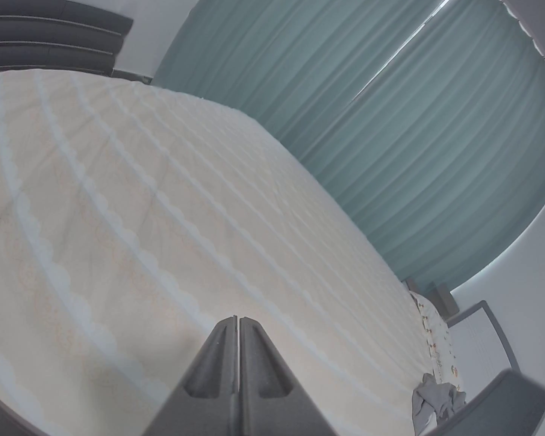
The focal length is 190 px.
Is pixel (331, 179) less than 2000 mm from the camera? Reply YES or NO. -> YES
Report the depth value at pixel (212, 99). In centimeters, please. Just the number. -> 141
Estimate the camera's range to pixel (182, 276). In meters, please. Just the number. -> 0.17
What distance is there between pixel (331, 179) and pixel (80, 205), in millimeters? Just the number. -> 1396
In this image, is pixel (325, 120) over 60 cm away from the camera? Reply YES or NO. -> YES
